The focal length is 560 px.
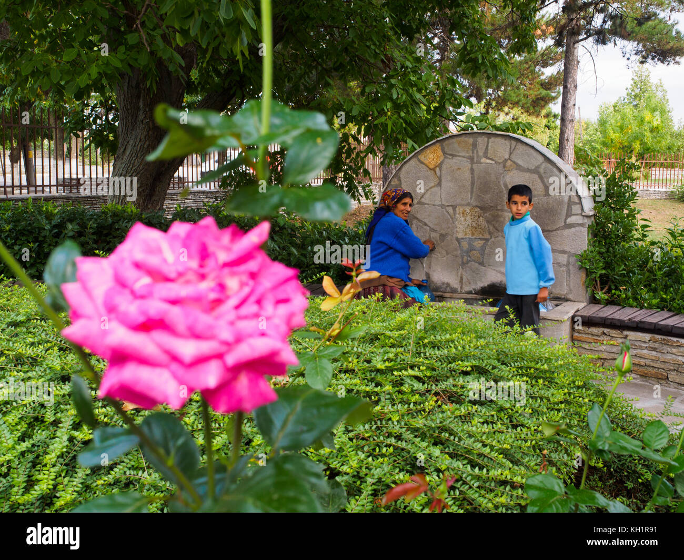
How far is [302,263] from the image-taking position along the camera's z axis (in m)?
6.47

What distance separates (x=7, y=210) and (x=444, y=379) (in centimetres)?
594

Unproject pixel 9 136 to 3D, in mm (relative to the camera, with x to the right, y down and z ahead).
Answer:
(-7664, -3308, 12891)

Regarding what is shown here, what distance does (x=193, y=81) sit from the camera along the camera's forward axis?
9.76m

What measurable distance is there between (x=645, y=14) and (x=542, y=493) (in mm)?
18331

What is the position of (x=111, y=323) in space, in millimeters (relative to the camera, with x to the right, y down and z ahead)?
(-190, 36, 461)

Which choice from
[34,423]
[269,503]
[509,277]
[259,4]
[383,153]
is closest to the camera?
[269,503]

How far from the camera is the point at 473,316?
321 centimetres

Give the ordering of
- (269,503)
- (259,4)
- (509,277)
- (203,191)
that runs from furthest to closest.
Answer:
(203,191) > (259,4) > (509,277) > (269,503)

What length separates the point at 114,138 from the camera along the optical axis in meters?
9.14

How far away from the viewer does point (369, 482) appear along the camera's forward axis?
156 centimetres

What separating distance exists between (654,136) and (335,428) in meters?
39.2

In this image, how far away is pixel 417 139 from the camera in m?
7.46

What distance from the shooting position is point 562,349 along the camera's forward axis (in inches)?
103

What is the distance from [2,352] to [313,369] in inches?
76.7

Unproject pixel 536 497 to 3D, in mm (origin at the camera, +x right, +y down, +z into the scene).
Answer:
(358, 400, 1031)

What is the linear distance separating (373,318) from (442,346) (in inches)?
17.0

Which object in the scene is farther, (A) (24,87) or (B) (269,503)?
(A) (24,87)

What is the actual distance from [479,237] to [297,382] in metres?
4.75

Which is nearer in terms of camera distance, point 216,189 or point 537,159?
point 537,159

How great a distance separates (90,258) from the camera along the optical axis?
21.3 inches

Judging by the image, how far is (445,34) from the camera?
41.3 feet
